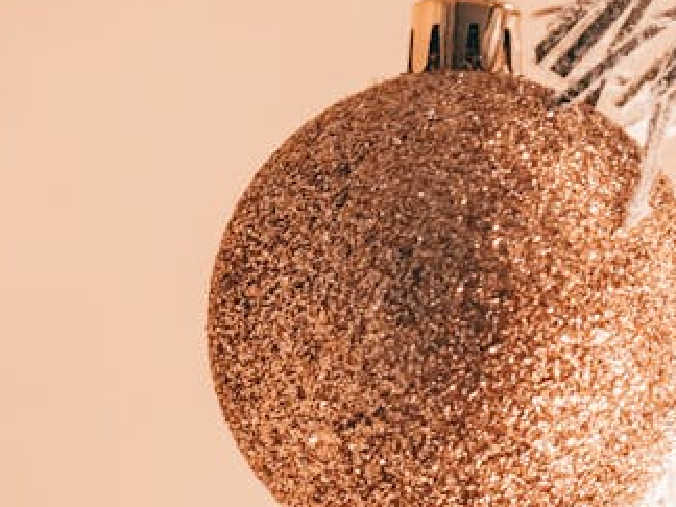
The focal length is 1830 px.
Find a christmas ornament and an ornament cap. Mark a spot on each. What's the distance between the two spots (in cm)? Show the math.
Christmas ornament: at (460, 272), depth ≈ 20.1 cm
Ornament cap: at (464, 34), depth ≈ 23.2 cm
Gap across the image ≈ 2.9 cm
Depth gap = 23.2 − 20.1 = 3.1 cm
Distance = √(gap across the image² + depth gap²) = √(2.9² + 3.1²) = 4.2 cm
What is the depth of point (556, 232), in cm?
20.5
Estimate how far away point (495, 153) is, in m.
0.206
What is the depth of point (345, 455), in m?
0.207
